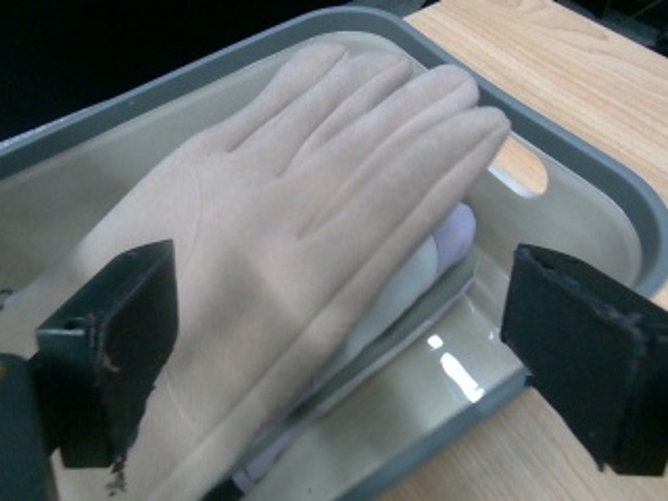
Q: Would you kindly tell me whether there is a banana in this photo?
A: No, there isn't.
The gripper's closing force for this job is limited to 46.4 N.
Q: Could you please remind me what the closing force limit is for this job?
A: 46.4 N
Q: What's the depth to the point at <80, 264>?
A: About 5.5 inches
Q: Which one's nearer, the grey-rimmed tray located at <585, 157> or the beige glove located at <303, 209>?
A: The beige glove
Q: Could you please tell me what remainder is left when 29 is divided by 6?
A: The remainder is 5.
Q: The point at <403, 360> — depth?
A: About 8.5 inches
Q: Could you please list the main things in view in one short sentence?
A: A stack of gloves, a plastic tray with a grey rim, a wood-grain surface and two dark gripper jaws are in view.
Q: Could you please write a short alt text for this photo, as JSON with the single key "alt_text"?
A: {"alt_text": "A robot gripper above a stack of gloves in a plastic tray on a wooden surface"}
